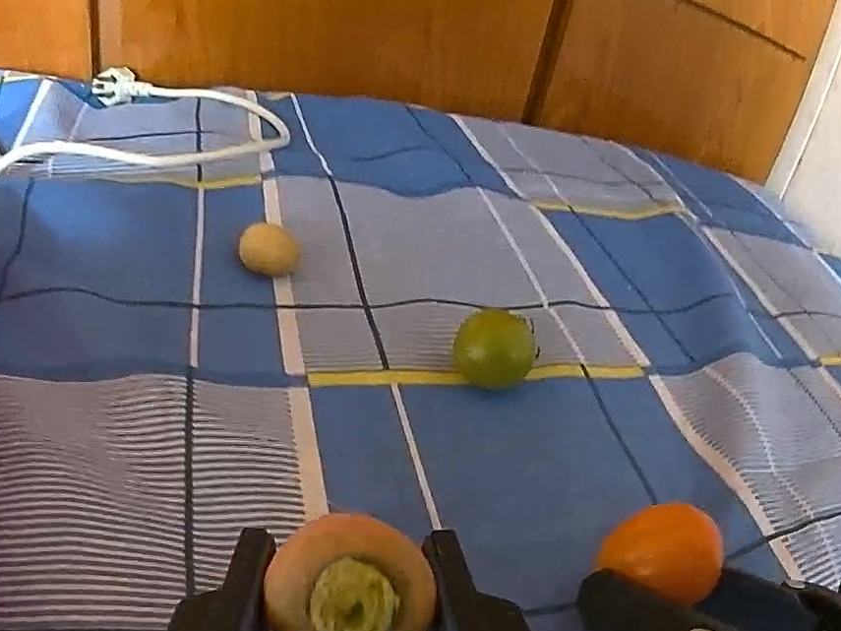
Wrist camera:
Input: distance camera the green tomato
A rough figure will do.
Output: Roughly 23 centimeters from the viewpoint.
Input: What would you say the width of the green tomato is? A rough figure will do.
Output: I'd say 3 centimeters.
